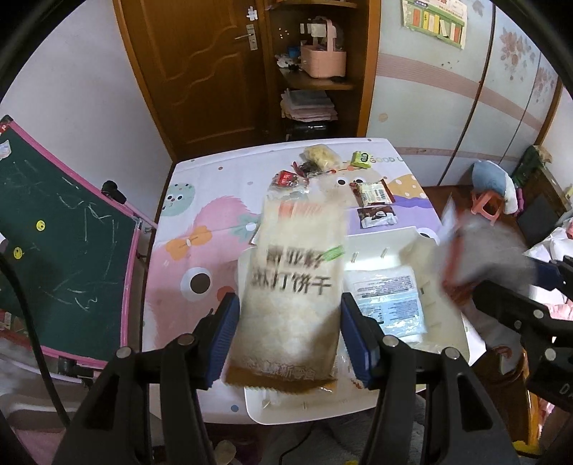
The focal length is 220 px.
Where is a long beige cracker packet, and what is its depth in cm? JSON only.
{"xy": [285, 341], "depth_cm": 10.6}
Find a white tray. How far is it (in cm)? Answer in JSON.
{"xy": [404, 246], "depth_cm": 36.2}
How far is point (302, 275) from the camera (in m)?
0.116
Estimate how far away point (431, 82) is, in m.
0.673
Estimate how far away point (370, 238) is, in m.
0.333
